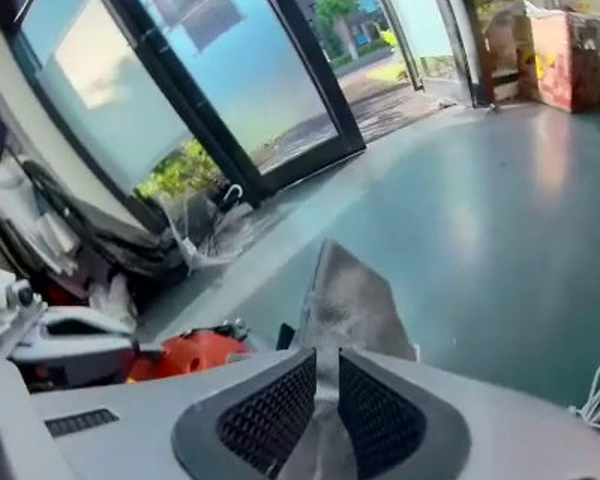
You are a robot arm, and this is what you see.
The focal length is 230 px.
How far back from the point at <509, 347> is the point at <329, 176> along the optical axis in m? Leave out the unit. 0.97
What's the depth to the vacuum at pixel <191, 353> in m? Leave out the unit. 0.20
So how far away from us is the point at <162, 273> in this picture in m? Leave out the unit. 1.36
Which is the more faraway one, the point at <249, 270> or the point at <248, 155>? point at <248, 155>
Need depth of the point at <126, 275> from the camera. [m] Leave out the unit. 1.36
